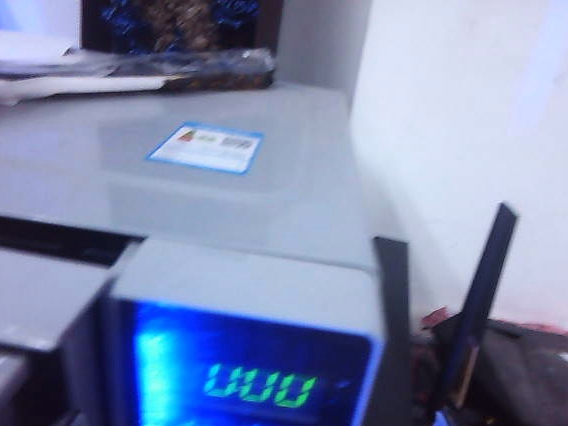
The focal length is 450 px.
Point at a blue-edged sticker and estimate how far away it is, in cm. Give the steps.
Pixel: (201, 145)
Endpoints: (166, 140), (256, 154)
Size in pixels = √((256 - 166)² + (154 - 140)²) = 91 px
Physical size ≈ 4.8 cm
Depth = focal length · physical size / size in pixels = 450 · 4.8 / 91 = 23.7 cm
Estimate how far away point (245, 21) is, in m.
0.526
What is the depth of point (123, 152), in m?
0.218
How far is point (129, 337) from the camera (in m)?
0.135
